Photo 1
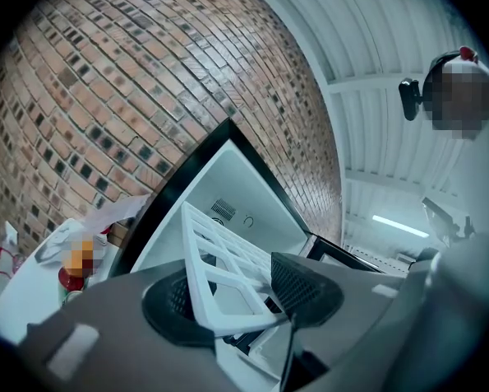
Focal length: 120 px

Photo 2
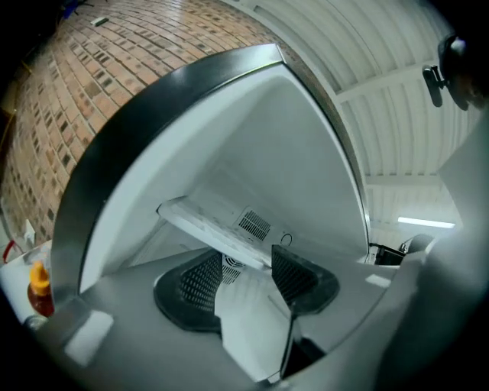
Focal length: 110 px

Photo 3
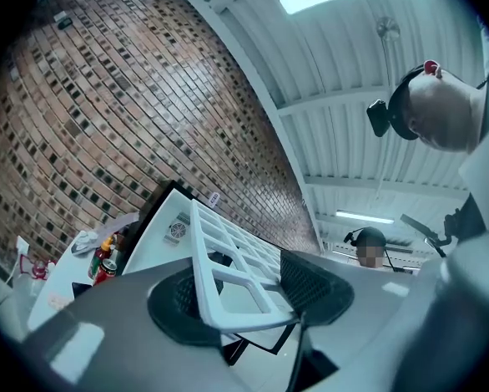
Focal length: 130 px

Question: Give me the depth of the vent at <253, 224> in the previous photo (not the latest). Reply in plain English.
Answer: The image puts the vent at <253, 224> in the previous photo (not the latest) at a depth of 0.284 m.

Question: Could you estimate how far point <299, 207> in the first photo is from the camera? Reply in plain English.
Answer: The image puts point <299, 207> in the first photo at a depth of 1.021 m.

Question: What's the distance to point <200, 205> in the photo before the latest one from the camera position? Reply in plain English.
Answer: Measured from the camera, point <200, 205> in the photo before the latest one is 0.228 m away.

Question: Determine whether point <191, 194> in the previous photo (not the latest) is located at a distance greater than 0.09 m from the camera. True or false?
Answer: true

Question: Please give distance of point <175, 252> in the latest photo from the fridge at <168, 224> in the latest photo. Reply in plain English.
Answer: The actual distance between point <175, 252> in the latest photo and the fridge at <168, 224> in the latest photo is close to 0.171 m.

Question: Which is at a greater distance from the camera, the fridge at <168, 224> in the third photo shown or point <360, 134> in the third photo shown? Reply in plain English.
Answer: Comparing the fridge at <168, 224> in the third photo shown with point <360, 134> in the third photo shown, the object at greater depth is point <360, 134> in the third photo shown.

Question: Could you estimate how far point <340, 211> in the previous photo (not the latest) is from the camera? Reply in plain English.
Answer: Point <340, 211> in the previous photo (not the latest) appears at a camera distance of 0.137 m.

